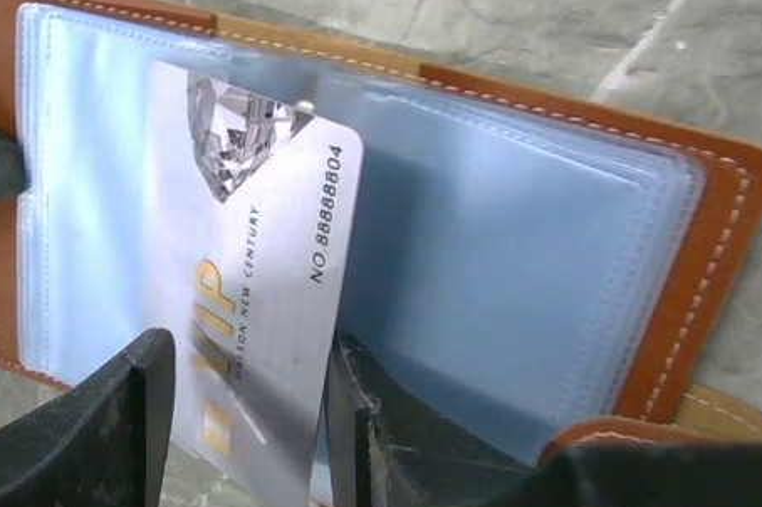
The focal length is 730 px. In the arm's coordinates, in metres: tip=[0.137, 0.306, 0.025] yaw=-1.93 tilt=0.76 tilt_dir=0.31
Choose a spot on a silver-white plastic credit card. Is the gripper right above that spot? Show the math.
Silver-white plastic credit card: pixel (257, 247)
Going straight down, the gripper lands at: (249, 351)
Gap right in the image ≈ 0.003 m
Gap up in the image ≈ 0.023 m
Image right, in the arm's axes = (cos(yaw), sin(yaw)) = (cos(-1.93), sin(-1.93)) = (-0.352, -0.936)
Image up, in the arm's axes = (-sin(yaw), cos(yaw)) = (0.936, -0.352)
Move = gap right * image right + gap up * image up = 0.003 * (-0.352, -0.936) + 0.023 * (0.936, -0.352) = (0.020, -0.011) m
Target = tip + move = (0.137, 0.306) + (0.020, -0.011) = (0.157, 0.295) m
Length of the move = sqrt(0.020^2 + (-0.011)^2) = 0.023 m
Lined up (within 0.02 m)? 0.023 >= 0.02, so no
